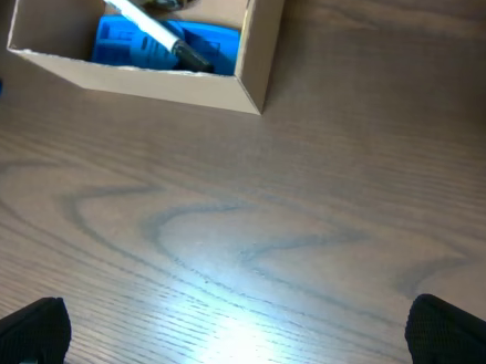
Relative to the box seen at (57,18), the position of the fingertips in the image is lower.
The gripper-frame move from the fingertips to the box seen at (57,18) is 6.3 inches left, 3.2 inches up and 11.0 inches forward.
